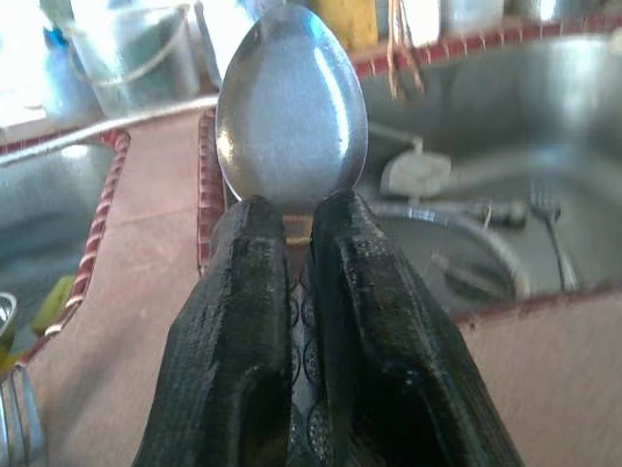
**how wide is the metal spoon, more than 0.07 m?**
No

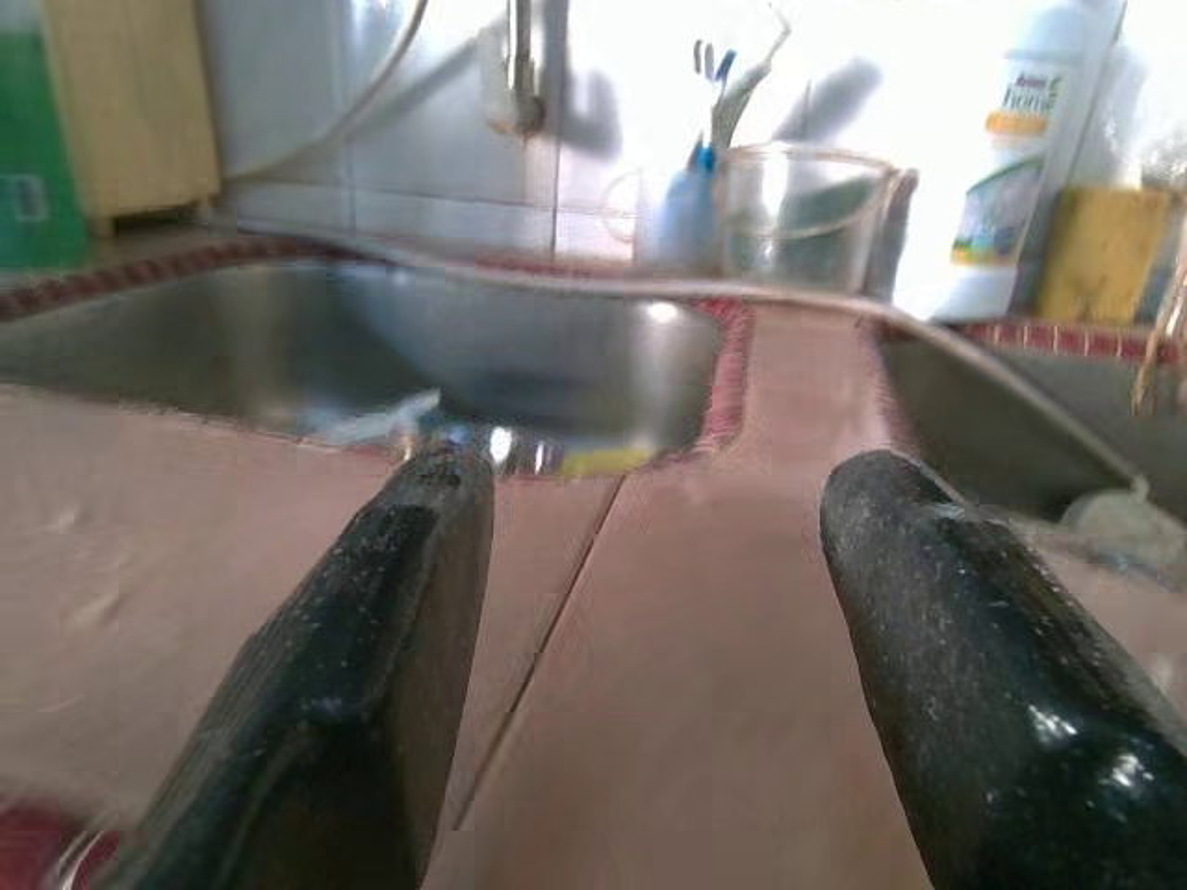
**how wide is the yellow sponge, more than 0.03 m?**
Yes

